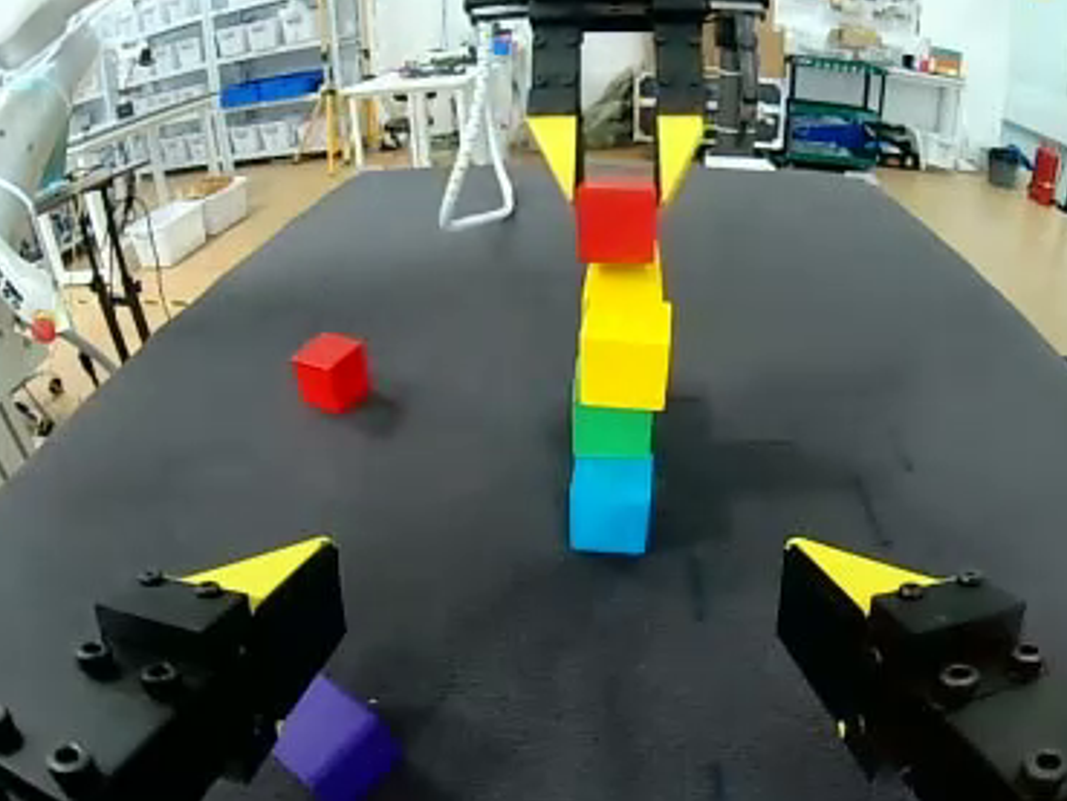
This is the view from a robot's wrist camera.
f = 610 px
Q: Distance of the red cube at pixel (328, 368) relative to the yellow cube at pixel (626, 342)?
A: 0.174 meters.
Q: How much jaw opening does the yellow cube at pixel (626, 342) require?
A: 0.030 meters.
Q: Camera distance of the purple cube at pixel (336, 744)?
A: 0.128 meters.
